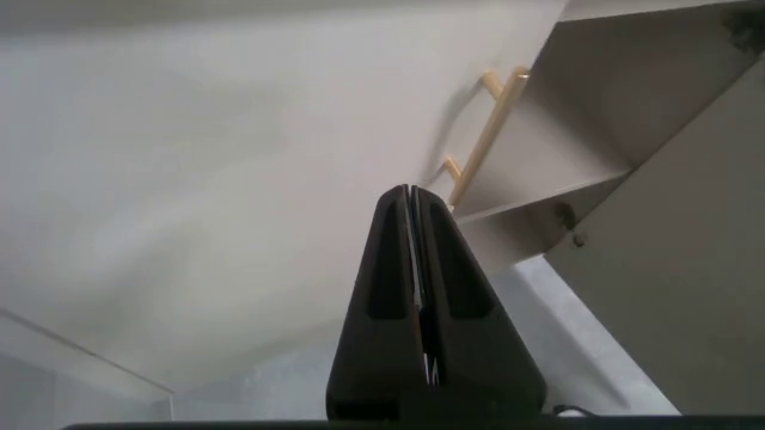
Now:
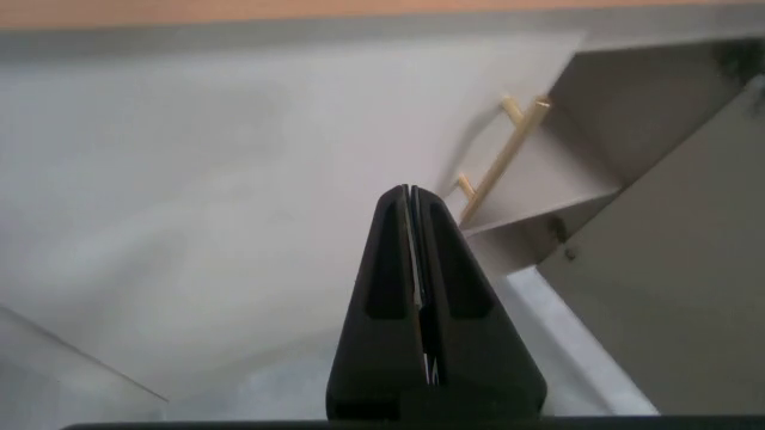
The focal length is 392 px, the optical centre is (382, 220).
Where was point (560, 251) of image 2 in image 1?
[567, 238]
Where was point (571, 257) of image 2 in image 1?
[580, 244]
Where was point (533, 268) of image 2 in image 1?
[541, 256]
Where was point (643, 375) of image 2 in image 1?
[656, 363]
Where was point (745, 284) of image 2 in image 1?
[760, 267]
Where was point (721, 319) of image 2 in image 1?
[736, 304]
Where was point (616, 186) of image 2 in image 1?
[623, 169]
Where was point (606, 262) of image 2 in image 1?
[615, 248]
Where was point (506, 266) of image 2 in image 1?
[512, 255]
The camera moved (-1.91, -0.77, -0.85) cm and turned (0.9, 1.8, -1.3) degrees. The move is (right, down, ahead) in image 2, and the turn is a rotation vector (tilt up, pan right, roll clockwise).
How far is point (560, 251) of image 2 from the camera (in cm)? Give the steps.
Match in image 1: (567, 238)
Lens distortion: small
Without the rotation = (567, 238) rotated by (-0.9, -1.8, 1.3) degrees = (552, 248)
Shift in x = 552 - 560 = -8 px, too small to triangulate
Depth ≈ 84.2 cm
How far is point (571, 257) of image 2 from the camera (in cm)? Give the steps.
Match in image 1: (580, 244)
Lens distortion: small
Without the rotation = (580, 244) rotated by (-0.9, -1.8, 1.3) degrees = (564, 254)
Shift in x = 564 - 571 = -7 px, too small to triangulate
Depth ≈ 82.0 cm
